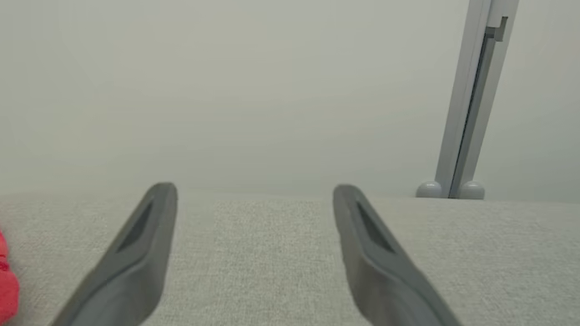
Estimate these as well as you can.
The surface at (511, 196) lies at roughly 28 inches from the camera.
Along the camera's viewing axis, the surface at (107, 173) is 28 inches out.
The camera is separated from the surface at (336, 131) by 26 inches.
In camera coordinates, the surface at (338, 120) has a depth of 26 inches.
